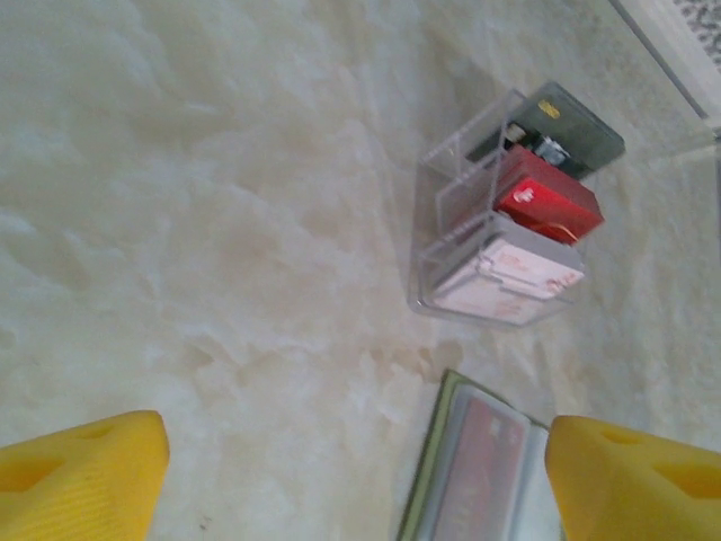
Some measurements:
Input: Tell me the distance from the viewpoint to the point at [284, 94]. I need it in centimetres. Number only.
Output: 22.1
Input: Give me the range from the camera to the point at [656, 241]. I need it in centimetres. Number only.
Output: 50.1
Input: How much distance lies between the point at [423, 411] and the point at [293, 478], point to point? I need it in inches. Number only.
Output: 3.4
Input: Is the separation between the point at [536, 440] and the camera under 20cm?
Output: no
